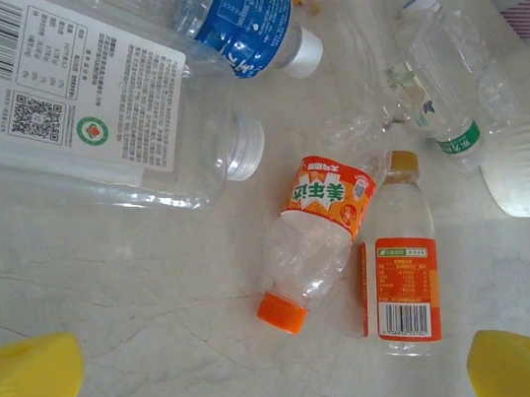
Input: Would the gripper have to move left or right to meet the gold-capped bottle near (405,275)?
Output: Right, as far as I can tell.
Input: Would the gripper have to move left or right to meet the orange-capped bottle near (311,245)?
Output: Right, as far as I can tell.
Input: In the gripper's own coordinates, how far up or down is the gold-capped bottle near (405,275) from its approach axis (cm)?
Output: The TCP, moving up or down in the gripper frame to center on the gold-capped bottle near (405,275), needs to go 9.8 cm down.
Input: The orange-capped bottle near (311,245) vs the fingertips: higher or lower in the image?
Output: In the image, the orange-capped bottle near (311,245) appears higher than the fingertips.
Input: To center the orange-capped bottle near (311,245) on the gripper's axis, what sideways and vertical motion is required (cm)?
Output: It's 2.4 cm to the right and 5.4 cm down in the gripper's frame.
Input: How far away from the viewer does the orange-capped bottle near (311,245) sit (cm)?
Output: Around 23.8 cm.
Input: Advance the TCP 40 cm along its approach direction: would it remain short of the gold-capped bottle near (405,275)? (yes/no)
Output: no
